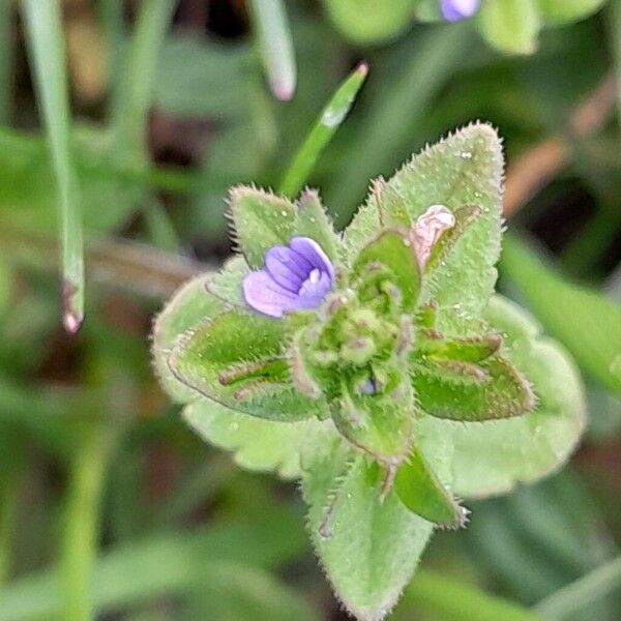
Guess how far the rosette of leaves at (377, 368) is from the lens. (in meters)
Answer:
Approximately 0.077 meters.
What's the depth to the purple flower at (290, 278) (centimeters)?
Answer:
That's 7.6 centimeters.
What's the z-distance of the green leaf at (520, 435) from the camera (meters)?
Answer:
The green leaf at (520, 435) sits about 0.092 meters away.
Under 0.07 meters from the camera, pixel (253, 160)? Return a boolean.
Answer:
false
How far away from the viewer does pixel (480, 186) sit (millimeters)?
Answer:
Looks like 80 millimeters.
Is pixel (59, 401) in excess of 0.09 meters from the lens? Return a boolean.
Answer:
true
